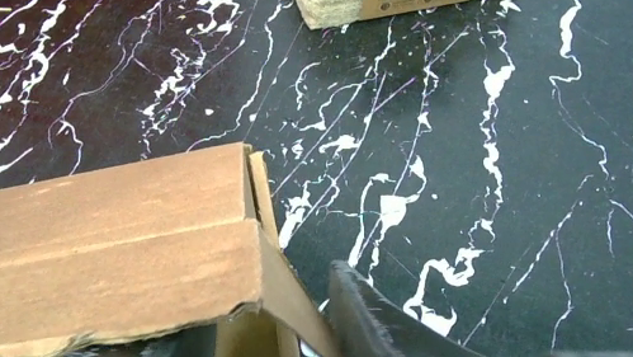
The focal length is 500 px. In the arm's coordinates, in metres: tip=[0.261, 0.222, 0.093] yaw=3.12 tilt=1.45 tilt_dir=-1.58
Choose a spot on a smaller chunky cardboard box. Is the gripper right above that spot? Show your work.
Smaller chunky cardboard box: pixel (159, 245)
Spot straight below the gripper: (275, 277)
Error right in the picture ≈ -0.024 m
Error up in the picture ≈ -0.007 m (measured in the arm's xy plane; from this camera angle, the point appears above the landing spot)
Picture right, in the arm's axes = (cos(yaw), sin(yaw)) = (cos(3.12), sin(3.12)) = (-1.000, 0.022)
Picture up, in the arm's axes = (-sin(yaw), cos(yaw)) = (-0.022, -1.000)
Move = error right × picture right + error up × picture up = -0.024 × (-1.000, 0.022) + (-0.007) × (-0.022, -1.000) = (0.024, 0.006) m
Goal = tip + move = (0.261, 0.222) + (0.024, 0.006) = (0.285, 0.228) m
Distance to move = √(0.024² + 0.006²) = 0.025 m
Lined up (within 0.02 m)? 0.025 ≥ 0.02, so no
